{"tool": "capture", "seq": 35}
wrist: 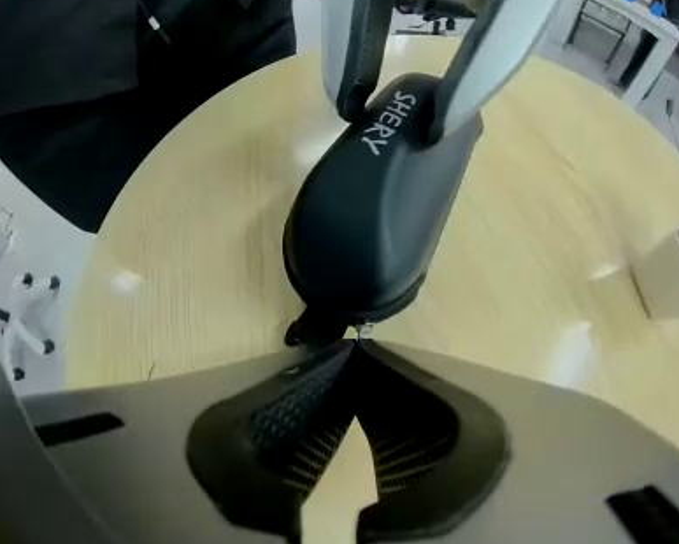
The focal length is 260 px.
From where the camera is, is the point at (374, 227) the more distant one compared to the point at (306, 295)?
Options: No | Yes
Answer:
No
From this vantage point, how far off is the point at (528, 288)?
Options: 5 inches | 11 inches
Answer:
5 inches
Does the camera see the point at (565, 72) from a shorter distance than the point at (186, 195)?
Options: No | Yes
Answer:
No
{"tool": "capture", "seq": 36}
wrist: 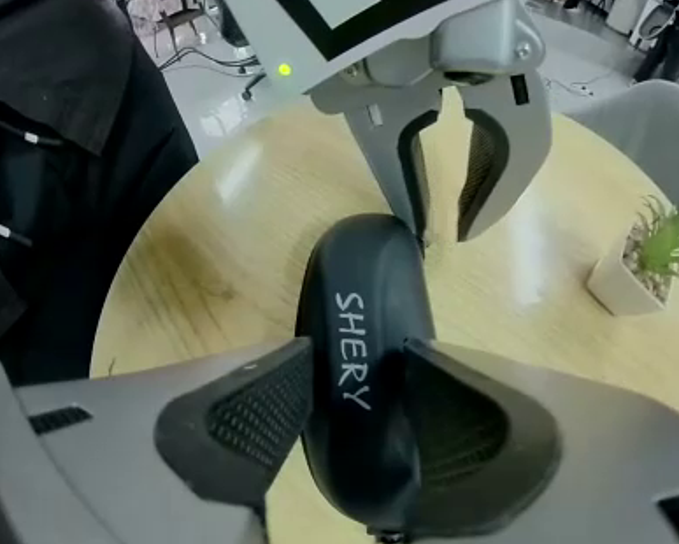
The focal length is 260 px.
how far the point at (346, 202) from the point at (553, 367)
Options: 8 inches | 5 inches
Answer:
8 inches
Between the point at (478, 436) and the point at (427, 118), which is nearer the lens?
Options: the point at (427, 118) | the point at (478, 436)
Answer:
the point at (478, 436)
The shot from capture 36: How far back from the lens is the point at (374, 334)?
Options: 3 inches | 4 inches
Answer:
4 inches
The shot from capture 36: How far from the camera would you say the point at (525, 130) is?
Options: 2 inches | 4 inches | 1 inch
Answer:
4 inches
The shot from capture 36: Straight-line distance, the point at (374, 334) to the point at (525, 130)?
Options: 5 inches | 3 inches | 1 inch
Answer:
5 inches
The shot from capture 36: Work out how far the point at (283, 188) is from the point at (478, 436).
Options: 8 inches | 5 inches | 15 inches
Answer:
8 inches
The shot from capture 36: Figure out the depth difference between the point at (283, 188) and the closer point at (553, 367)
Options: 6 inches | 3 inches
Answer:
3 inches
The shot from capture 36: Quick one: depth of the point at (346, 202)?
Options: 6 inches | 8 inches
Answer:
8 inches
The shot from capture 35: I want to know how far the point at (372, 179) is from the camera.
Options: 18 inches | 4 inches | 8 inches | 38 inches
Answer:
4 inches
